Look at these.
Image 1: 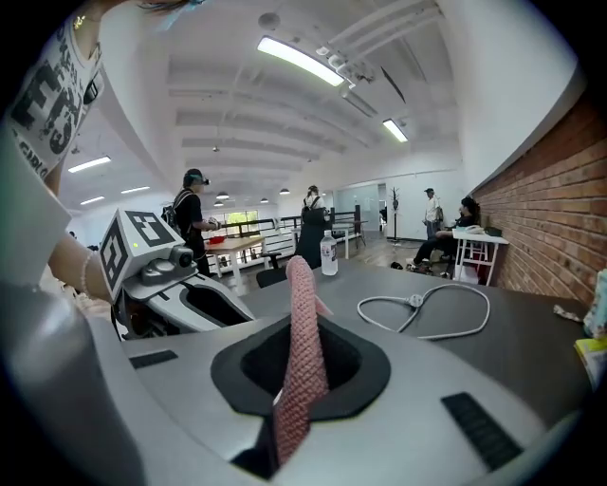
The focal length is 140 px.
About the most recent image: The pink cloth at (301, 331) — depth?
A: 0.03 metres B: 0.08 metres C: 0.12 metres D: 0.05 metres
B
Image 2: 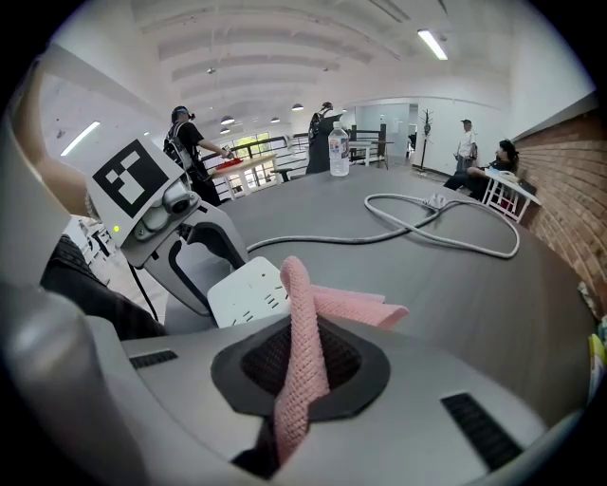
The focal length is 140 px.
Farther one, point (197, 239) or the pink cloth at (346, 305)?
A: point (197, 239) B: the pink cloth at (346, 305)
A
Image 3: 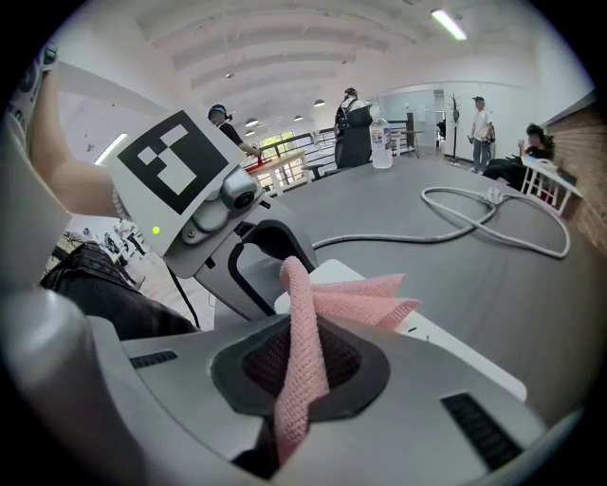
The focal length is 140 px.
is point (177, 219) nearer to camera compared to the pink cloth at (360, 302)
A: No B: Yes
B
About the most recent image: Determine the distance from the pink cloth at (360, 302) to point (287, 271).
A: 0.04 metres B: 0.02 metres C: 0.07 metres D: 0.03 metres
C
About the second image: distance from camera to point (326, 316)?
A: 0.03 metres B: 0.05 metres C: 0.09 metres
C
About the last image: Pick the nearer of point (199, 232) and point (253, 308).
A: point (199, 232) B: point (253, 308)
A
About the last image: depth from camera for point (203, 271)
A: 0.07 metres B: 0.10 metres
B
